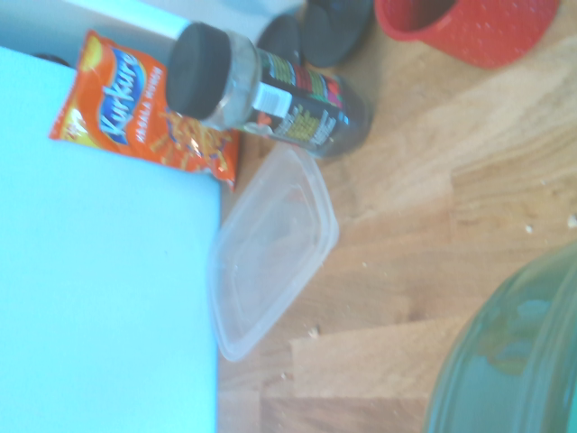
- Turning the photo upside down by spinning it 180 degrees, on which side would the orange snack bag seen at [114, 110] appear, right or left?
- Right
- Is there more horizontal room between the orange snack bag seen at [114, 110] and the left edge of the photo than between it and the right edge?
- No
